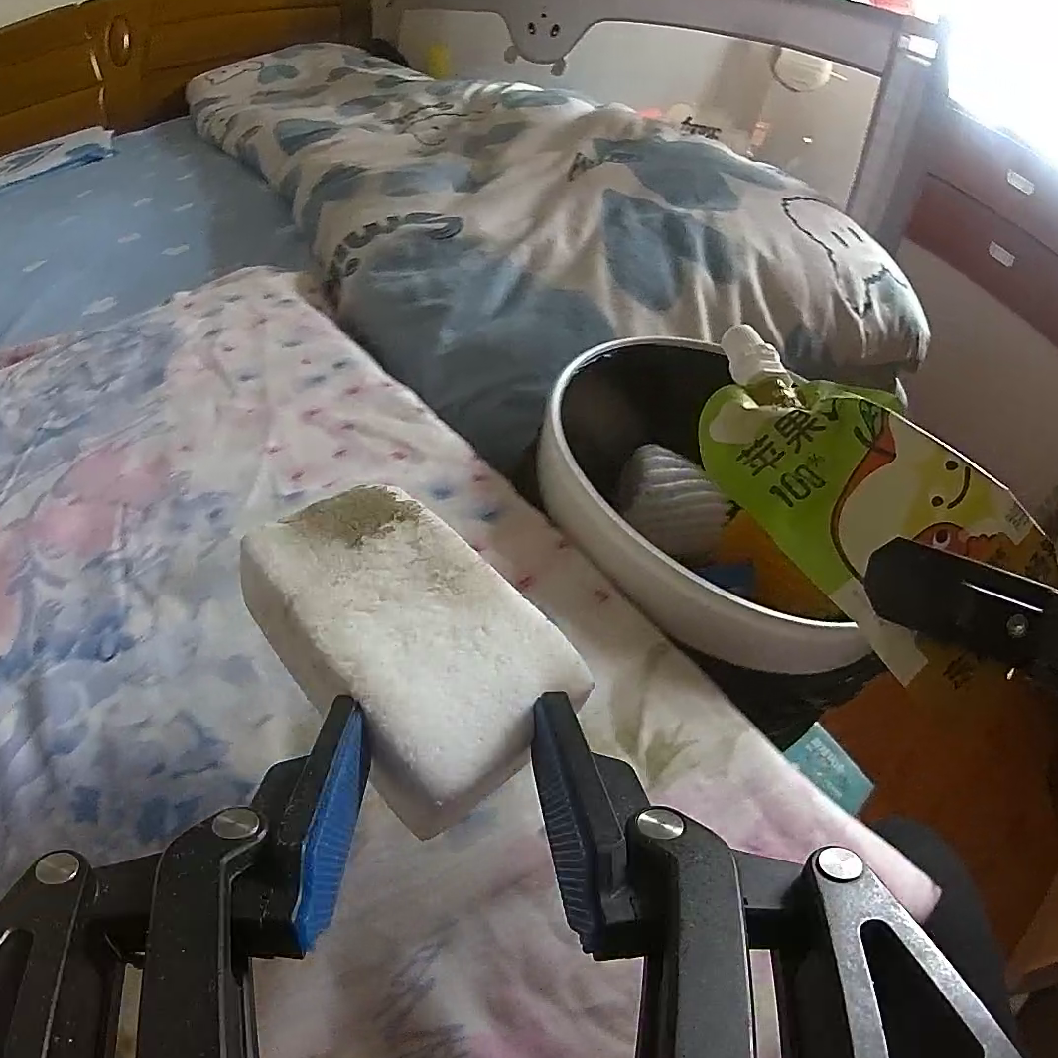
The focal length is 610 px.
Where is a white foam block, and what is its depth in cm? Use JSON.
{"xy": [372, 599], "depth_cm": 12.9}
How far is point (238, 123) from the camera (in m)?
1.019
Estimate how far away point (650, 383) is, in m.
0.321
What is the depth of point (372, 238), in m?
0.389
